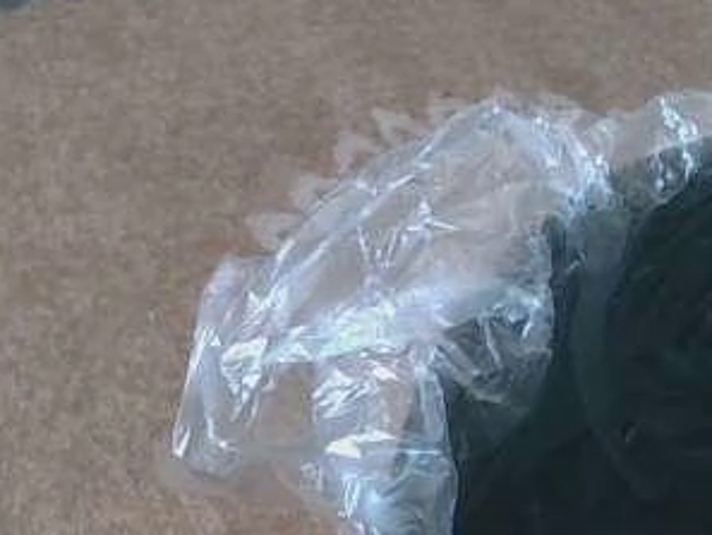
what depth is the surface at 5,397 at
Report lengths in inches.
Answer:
Approximately 18.5 inches.
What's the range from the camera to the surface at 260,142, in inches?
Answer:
Approximately 24.5 inches.
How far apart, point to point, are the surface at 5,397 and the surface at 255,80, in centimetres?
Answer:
Approximately 29.2 centimetres.
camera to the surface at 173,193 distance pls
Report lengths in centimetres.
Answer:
Approximately 58.1 centimetres.
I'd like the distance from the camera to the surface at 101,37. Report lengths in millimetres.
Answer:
Approximately 661 millimetres.
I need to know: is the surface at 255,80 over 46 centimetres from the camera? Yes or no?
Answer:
Yes.
